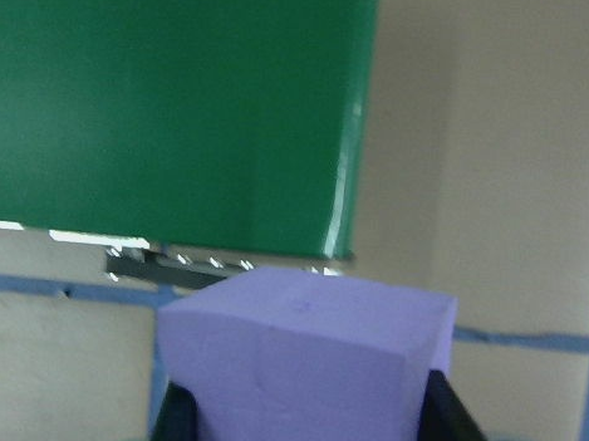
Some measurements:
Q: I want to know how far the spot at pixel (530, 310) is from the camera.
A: around 12.8 in
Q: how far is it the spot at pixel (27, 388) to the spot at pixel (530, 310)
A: around 11.6 in
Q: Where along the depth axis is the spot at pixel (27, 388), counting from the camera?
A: around 13.6 in
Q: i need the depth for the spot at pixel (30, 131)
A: around 9.8 in
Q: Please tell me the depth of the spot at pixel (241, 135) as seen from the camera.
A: around 9.7 in
